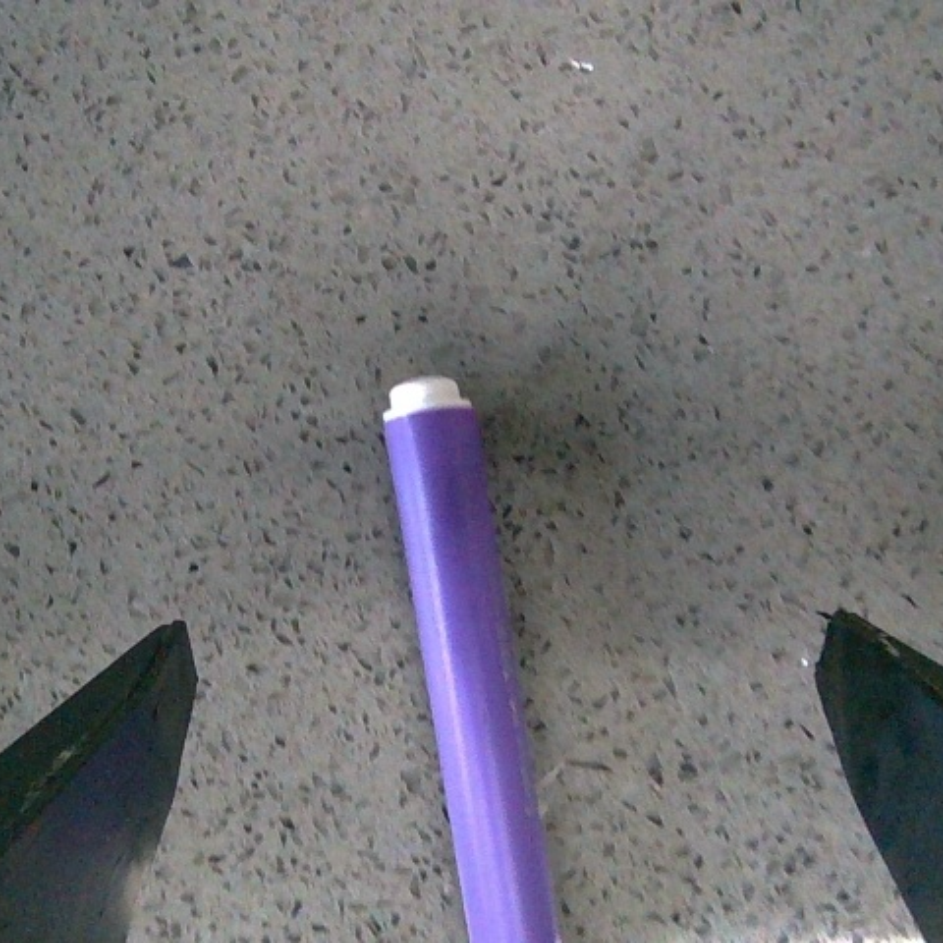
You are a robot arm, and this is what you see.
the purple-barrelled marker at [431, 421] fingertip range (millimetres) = 45
